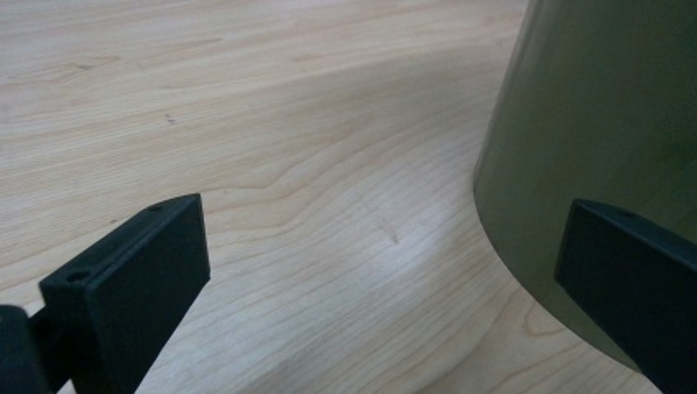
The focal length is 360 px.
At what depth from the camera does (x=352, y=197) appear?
174 mm

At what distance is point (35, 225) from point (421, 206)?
0.558ft

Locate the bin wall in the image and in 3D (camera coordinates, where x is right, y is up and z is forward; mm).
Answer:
(600, 140), at (65, 15, 91)

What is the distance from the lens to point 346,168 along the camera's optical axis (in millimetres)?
188

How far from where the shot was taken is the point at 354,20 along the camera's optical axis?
318mm

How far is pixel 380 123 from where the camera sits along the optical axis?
0.216 metres

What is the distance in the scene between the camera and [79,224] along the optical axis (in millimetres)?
152

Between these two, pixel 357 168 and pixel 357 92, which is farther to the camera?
pixel 357 92

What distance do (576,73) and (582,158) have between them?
0.023m

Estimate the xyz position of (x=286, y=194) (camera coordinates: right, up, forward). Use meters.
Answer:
(-0.030, 0.001, 0.172)

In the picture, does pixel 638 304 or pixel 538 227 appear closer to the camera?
pixel 638 304

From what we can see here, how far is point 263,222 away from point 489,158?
105mm

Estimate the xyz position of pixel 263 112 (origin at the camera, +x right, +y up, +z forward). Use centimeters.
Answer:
(-5.1, 5.1, 21.6)

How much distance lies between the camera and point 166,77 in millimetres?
233

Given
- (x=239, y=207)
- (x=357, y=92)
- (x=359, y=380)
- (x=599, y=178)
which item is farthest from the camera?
(x=357, y=92)

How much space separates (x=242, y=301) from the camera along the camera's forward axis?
0.134 meters

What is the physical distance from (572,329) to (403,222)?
7.8 centimetres

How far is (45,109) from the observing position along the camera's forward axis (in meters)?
0.202
